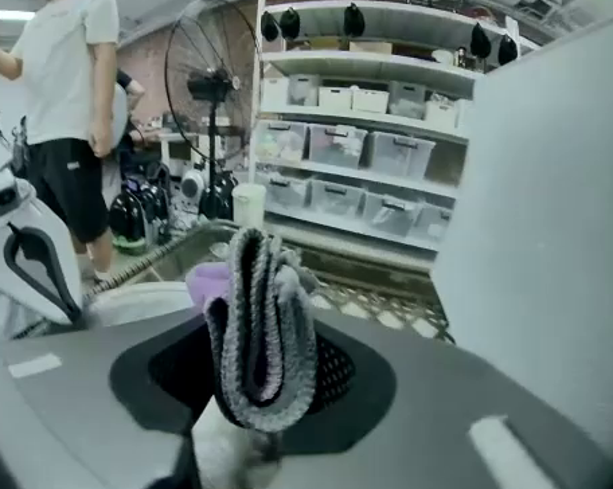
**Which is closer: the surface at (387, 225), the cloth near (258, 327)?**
the cloth near (258, 327)

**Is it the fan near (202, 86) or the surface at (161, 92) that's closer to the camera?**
the fan near (202, 86)

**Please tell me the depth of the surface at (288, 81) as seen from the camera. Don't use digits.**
one hundred eighteen centimetres

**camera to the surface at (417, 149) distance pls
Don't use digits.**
one hundred twenty-two centimetres

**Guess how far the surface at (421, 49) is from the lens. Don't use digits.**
one hundred twenty-three centimetres

